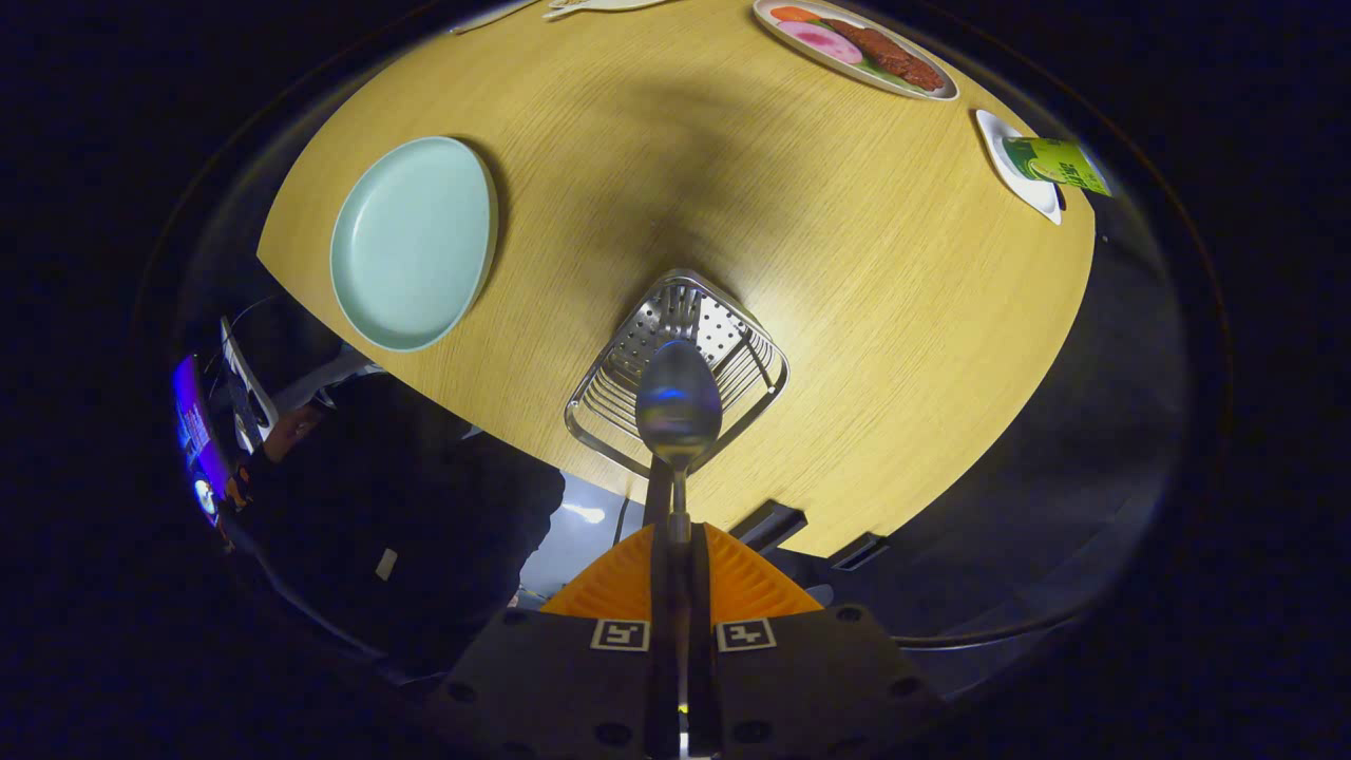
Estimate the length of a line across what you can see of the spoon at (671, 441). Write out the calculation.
Real size ≈ 3.2 cm
Edge pixels: (643, 441), (715, 441)
Size in the image = 715 - 643 = 72 px
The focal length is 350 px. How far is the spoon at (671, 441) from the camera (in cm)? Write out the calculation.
Distance from the camera = focal length * real size / size in the image = 350 * 3.2 / 72 = 15.6 cm
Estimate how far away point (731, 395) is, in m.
0.25
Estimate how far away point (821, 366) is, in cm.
24.5
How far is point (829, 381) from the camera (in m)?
0.25
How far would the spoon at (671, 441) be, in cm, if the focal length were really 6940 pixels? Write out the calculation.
Distance from the camera = focal length * real size / size in the image = 6940 * 3.2 / 72 = 308.4 cm
